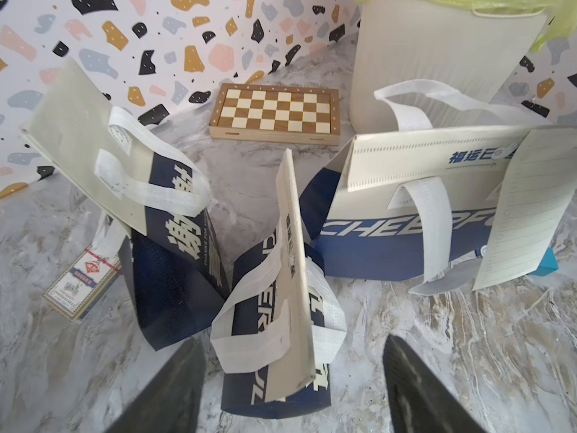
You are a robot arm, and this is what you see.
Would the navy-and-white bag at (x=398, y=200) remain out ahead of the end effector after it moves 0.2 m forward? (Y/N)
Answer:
N
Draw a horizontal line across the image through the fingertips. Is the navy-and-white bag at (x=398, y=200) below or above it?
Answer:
In the image, the navy-and-white bag at (x=398, y=200) is above the fingertips.
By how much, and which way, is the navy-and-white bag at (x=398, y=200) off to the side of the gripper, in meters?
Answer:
I need to move sideways to line up with the navy-and-white bag at (x=398, y=200), and the move is 0.074 m to the right.
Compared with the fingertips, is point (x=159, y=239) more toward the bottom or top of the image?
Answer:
Point (x=159, y=239) is closer to the top edge than the fingertips.
